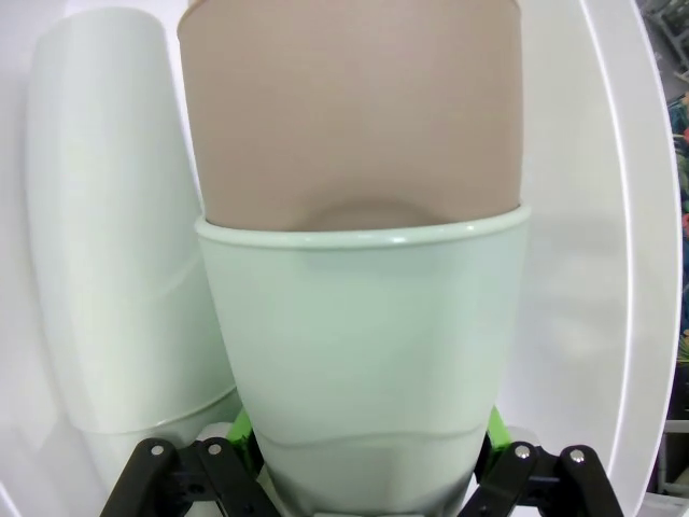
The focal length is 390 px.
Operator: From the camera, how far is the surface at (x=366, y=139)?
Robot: Around 5.0 cm.
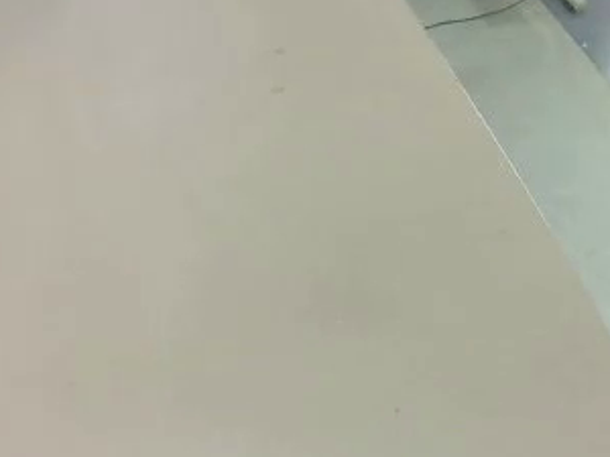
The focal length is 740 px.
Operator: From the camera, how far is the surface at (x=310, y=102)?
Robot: Around 73.2 cm.
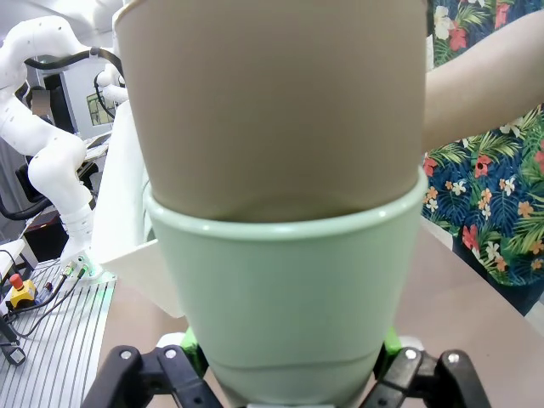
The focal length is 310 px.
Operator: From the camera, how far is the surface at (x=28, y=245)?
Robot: Around 189.5 cm.
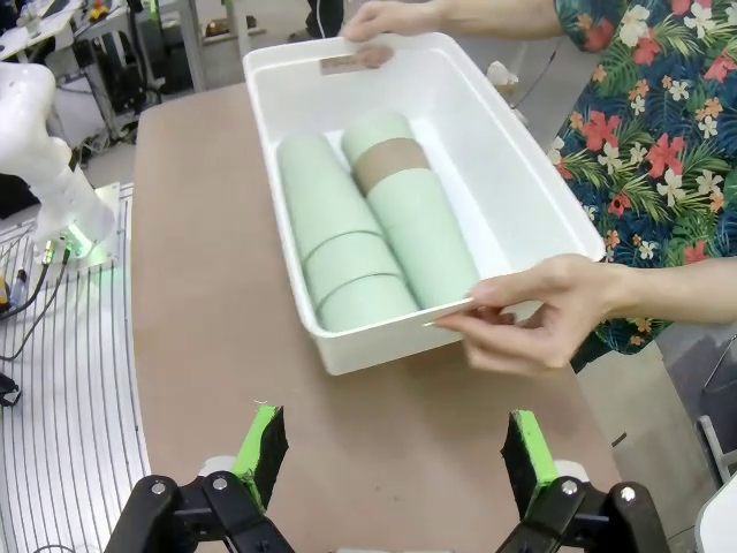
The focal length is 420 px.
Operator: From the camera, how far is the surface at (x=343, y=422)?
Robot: Around 50.6 cm.
